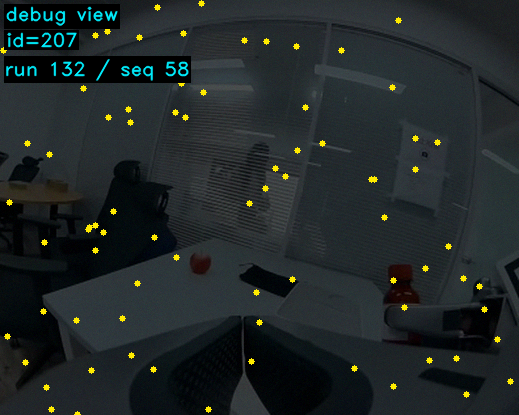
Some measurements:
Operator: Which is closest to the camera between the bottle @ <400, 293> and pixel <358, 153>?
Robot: The bottle @ <400, 293>.
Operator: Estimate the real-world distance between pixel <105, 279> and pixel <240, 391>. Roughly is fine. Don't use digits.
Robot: Forty-four centimetres.
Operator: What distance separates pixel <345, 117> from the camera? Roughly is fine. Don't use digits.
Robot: One hundred nine centimetres.
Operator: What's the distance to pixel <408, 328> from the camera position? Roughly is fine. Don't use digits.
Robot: Fifteen centimetres.
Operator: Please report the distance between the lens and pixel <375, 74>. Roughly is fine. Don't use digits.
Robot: One hundred five centimetres.
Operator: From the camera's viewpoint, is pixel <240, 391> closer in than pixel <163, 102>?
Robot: Yep.
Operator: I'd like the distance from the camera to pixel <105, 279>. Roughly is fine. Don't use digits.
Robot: Forty-three centimetres.
